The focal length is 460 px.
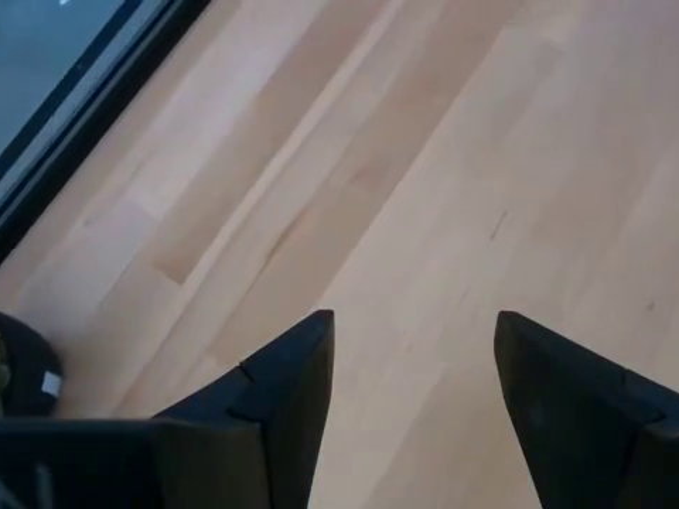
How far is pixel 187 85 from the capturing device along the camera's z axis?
1.293ft

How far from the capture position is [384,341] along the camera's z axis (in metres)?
0.294

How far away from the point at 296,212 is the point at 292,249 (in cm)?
2.8

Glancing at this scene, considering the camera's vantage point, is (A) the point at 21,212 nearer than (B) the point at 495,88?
No

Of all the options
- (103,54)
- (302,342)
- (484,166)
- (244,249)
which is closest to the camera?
(302,342)

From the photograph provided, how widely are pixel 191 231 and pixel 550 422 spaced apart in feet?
1.038

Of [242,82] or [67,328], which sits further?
[242,82]

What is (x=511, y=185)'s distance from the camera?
11.89 inches

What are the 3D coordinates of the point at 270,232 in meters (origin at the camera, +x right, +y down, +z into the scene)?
(-0.049, -0.016, 0.336)

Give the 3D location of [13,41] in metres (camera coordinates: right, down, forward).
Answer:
(-1.320, -0.865, 1.955)

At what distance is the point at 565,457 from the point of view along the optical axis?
7.2cm

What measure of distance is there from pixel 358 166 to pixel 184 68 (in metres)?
0.185

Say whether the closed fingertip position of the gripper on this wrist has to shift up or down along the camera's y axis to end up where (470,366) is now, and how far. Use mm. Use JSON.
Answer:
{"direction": "down", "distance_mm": 49}

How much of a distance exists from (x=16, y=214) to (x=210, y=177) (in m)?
0.162

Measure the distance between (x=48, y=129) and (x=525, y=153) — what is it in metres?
0.381

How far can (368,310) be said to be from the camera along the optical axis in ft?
0.991

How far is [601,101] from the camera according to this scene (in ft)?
0.994

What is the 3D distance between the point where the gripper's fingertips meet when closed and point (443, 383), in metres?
0.185

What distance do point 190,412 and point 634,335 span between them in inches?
10.89

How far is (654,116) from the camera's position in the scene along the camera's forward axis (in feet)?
0.955

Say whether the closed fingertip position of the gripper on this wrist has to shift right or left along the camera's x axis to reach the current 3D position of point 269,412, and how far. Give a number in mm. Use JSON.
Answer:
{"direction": "left", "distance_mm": 28}

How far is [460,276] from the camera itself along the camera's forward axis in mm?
293

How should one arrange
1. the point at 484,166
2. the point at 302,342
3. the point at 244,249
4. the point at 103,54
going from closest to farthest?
the point at 302,342 < the point at 484,166 < the point at 244,249 < the point at 103,54

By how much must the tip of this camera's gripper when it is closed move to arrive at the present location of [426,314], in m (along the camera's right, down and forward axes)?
(0.038, 0.019, 0.184)

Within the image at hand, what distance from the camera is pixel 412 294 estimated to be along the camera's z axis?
11.73 inches

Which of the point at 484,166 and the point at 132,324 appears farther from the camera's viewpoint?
the point at 132,324

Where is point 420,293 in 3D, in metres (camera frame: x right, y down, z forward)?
(0.054, 0.025, 0.297)
